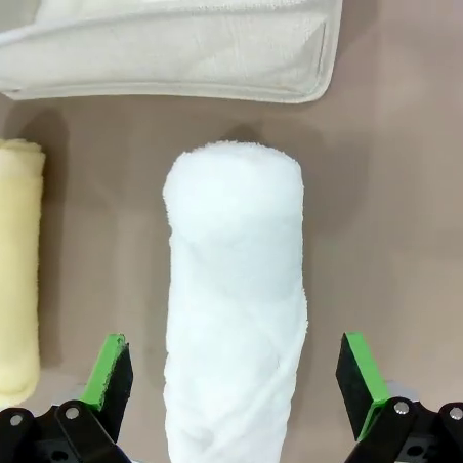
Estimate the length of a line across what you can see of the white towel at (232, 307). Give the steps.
Physical size ≈ 7.6 cm
Edges: (168, 307), (306, 307)
Size in the image = 306 − 168 = 138 px
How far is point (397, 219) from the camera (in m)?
0.231
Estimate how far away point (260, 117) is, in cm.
23.5
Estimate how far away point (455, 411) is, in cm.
8.6
